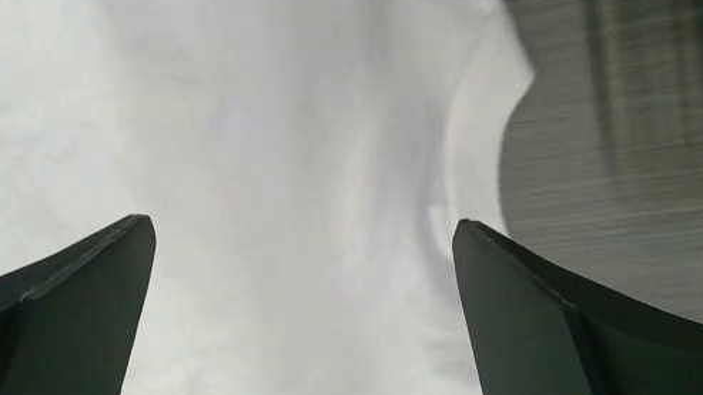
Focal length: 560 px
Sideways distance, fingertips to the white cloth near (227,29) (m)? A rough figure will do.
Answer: 0.04 m to the left
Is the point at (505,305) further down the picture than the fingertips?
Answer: yes
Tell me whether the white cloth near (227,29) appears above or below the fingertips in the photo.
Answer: above
